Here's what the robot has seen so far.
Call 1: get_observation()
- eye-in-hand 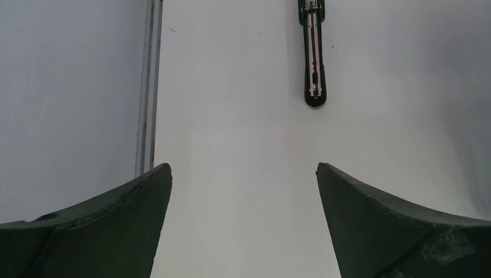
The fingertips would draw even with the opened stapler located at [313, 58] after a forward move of 21.1 centimetres.
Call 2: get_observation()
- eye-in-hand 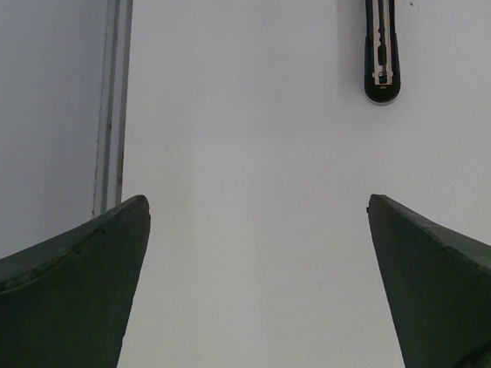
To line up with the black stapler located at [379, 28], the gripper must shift right.
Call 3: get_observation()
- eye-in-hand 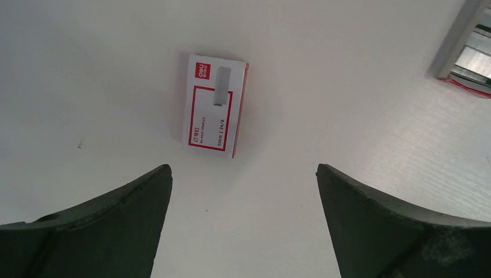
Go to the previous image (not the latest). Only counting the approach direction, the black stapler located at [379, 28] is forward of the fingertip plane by 19.6 centimetres.
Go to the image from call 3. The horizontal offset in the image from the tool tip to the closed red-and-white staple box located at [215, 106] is 1.9 centimetres to the left.
